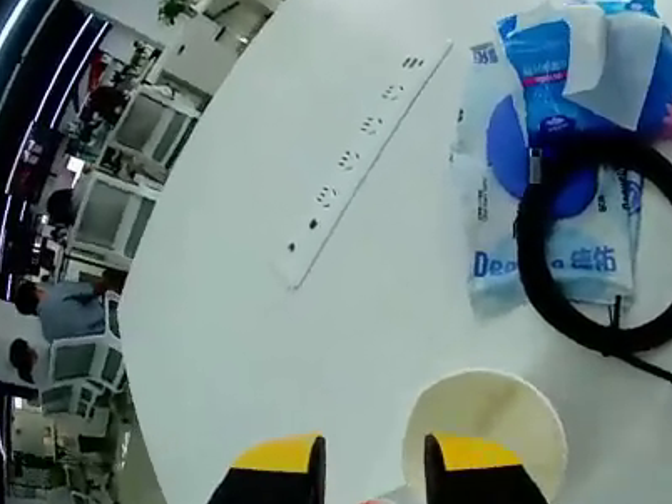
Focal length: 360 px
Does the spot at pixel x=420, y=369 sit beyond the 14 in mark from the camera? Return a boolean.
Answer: False
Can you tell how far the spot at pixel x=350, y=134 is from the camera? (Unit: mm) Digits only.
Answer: 361
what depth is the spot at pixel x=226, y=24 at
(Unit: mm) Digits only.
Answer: 2683
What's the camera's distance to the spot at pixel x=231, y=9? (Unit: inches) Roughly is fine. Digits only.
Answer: 103
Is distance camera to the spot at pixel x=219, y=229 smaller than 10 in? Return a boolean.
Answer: False
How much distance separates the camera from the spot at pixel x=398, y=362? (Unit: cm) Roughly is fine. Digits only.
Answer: 25
